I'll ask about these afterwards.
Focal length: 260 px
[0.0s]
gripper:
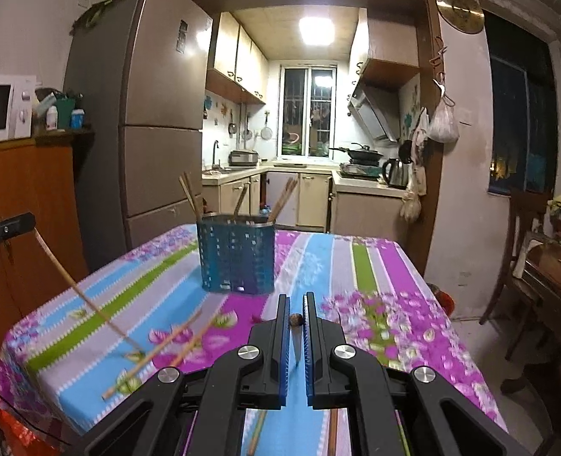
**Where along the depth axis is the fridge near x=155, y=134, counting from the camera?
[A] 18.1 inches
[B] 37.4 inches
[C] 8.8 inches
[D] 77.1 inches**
[B]

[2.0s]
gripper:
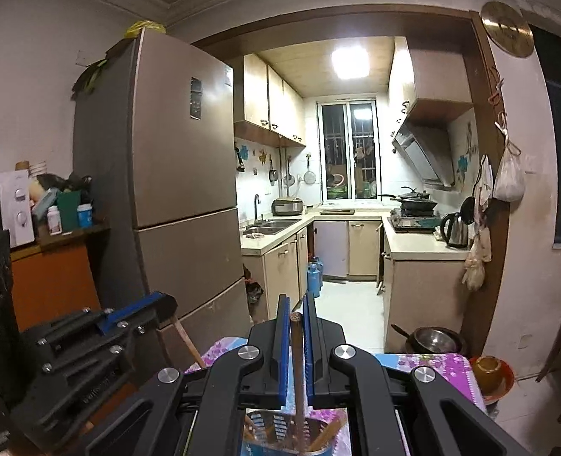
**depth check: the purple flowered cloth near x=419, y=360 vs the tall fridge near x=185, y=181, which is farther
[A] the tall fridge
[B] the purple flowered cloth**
[A]

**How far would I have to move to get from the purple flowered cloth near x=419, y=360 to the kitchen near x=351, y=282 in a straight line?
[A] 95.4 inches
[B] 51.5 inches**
[A]

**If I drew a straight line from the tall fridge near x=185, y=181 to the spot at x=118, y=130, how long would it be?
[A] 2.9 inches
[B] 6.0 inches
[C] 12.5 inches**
[C]

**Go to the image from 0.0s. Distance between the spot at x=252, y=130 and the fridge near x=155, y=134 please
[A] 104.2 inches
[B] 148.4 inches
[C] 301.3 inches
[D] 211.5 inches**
[A]

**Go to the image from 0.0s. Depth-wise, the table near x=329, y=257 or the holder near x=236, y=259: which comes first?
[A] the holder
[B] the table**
[A]

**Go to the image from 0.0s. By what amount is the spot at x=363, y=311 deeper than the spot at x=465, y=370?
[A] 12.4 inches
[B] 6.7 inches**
[B]

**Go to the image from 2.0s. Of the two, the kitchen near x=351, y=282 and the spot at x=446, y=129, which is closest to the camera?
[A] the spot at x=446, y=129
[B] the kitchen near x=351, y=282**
[A]

